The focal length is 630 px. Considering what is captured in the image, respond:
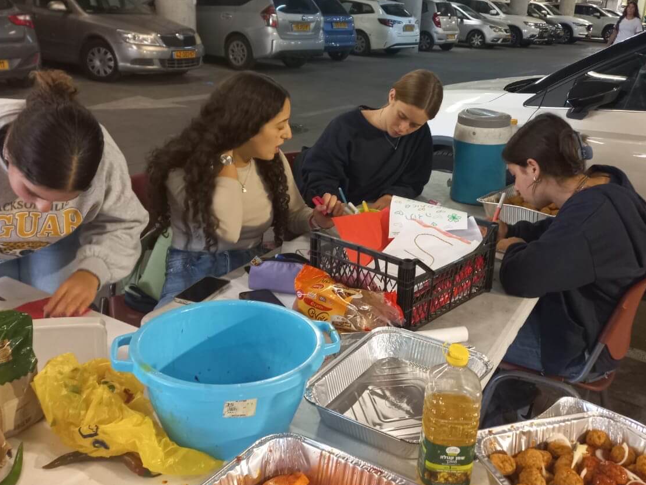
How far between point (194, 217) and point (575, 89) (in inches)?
101

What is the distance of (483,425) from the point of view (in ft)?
7.39

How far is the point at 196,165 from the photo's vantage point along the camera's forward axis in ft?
7.36

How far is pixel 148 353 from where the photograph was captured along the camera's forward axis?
1.18 meters

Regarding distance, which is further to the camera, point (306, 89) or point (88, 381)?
point (306, 89)

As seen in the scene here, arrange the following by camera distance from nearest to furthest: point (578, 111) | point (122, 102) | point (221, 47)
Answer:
point (578, 111)
point (122, 102)
point (221, 47)

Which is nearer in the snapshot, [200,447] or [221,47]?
[200,447]

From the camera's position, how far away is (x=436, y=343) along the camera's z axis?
1.52m

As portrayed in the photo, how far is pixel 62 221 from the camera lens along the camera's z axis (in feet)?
6.69

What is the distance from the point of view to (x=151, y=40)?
8.70m

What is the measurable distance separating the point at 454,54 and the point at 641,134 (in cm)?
1261

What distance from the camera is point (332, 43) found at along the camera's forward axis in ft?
38.6

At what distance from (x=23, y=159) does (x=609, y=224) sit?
5.55ft

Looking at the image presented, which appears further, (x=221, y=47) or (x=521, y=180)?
(x=221, y=47)

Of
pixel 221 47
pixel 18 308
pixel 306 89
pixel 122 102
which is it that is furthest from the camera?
pixel 221 47

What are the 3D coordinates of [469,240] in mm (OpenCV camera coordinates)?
(450, -8, 1903)

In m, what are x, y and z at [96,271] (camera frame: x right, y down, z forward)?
(-0.70, 0.09, 1.97)

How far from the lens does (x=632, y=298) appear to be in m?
2.03

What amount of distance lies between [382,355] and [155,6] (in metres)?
11.0

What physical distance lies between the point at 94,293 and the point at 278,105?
0.92 metres

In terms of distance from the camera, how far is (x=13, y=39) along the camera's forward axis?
744 centimetres

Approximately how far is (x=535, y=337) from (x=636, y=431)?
982mm

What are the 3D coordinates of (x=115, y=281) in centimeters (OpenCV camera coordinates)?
(-71, 13, 219)
